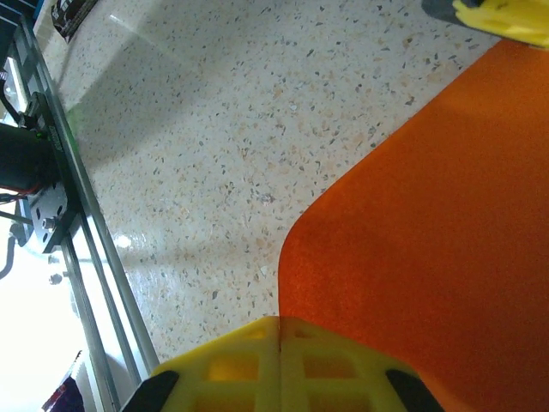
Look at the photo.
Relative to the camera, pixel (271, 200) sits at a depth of 16.5 cm.
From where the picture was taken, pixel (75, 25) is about 35.4 cm away.
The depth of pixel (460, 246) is 11.4 cm.
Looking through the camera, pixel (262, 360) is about 6.8 cm away.
